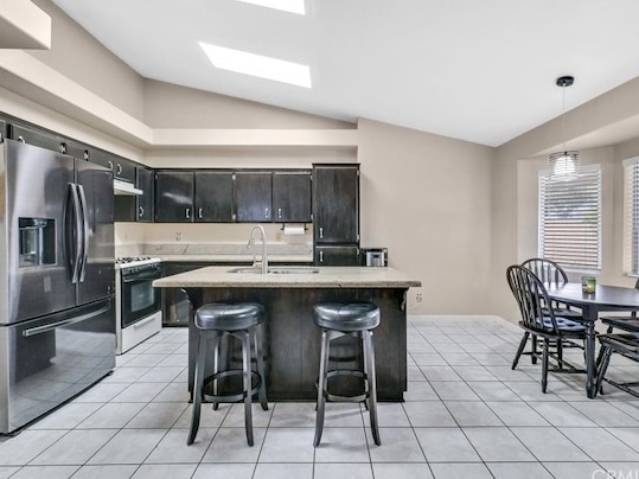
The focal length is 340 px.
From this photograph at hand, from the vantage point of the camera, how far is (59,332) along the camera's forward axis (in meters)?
2.48

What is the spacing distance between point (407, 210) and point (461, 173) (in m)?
0.94

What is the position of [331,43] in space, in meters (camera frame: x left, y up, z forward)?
(-0.11, 1.73, 2.93)

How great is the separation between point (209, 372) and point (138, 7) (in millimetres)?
3263

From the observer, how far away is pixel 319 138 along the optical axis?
4723 mm

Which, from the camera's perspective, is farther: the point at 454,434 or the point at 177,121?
the point at 177,121

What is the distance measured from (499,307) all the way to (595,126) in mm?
2531

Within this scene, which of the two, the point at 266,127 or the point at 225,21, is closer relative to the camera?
the point at 225,21

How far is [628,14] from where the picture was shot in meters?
1.95

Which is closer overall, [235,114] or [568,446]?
[568,446]

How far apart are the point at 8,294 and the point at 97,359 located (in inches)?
38.8

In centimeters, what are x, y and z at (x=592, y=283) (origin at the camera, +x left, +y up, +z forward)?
(-228, -37, 274)

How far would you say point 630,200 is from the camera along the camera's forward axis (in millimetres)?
3505

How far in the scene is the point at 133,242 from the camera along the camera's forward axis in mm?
4902

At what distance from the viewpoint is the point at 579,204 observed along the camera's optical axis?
12.7ft

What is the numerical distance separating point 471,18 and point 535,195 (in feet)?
9.09

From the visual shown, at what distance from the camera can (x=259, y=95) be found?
15.1 feet

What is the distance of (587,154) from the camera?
3.75 m

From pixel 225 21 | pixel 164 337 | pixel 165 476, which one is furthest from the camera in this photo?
pixel 164 337

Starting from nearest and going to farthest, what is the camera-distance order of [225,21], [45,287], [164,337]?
[45,287]
[225,21]
[164,337]

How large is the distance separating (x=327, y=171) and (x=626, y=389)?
3.60 m

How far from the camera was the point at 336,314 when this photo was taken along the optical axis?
6.84 feet

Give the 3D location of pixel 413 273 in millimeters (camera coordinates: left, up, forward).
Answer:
(-1348, -481, 4778)
